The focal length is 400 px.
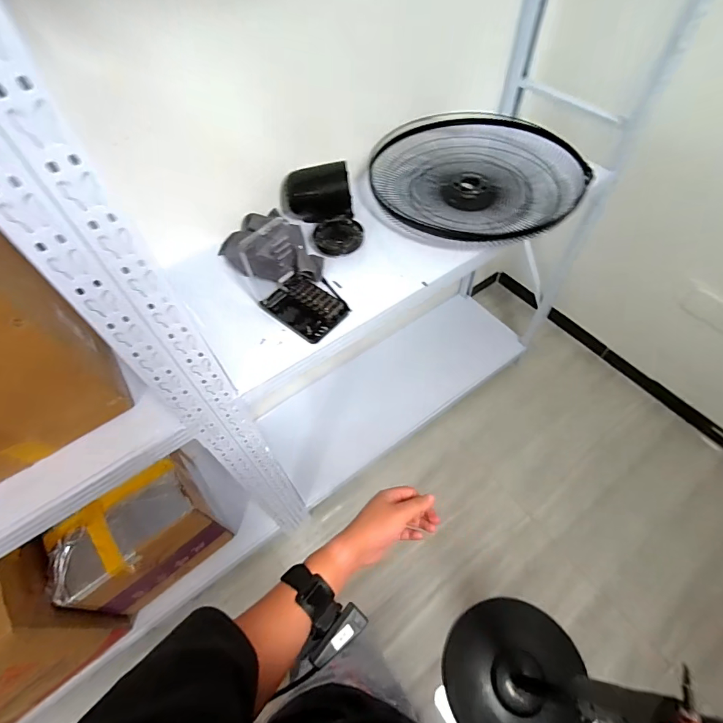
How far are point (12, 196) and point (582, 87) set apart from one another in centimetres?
140.5

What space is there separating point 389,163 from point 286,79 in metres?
0.300

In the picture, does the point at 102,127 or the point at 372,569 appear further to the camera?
the point at 372,569

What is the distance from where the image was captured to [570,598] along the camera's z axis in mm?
1305

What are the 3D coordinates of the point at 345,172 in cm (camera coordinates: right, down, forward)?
(-3.8, -45.4, 96.9)

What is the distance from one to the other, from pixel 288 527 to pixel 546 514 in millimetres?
886

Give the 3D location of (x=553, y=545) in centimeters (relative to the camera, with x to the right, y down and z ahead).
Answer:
(64.9, 62.0, 136.2)

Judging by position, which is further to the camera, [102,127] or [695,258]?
[695,258]

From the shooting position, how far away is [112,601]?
1033 mm

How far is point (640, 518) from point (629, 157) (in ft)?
3.696

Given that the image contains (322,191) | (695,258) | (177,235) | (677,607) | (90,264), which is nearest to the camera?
(90,264)

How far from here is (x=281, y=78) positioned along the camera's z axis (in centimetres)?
85.5

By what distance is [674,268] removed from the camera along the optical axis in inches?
63.78

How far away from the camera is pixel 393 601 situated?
52.10 inches

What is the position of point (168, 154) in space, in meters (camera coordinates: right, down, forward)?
(-0.365, -0.393, 0.763)

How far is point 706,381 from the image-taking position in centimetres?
158.6

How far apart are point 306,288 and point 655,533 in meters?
1.395

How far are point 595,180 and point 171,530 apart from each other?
1446 millimetres

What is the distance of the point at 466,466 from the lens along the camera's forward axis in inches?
59.07

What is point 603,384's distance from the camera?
1662 mm

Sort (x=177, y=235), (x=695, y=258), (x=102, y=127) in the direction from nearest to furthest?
(x=102, y=127)
(x=177, y=235)
(x=695, y=258)

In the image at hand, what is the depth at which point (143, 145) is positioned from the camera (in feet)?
2.348

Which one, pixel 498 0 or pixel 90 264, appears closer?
pixel 90 264
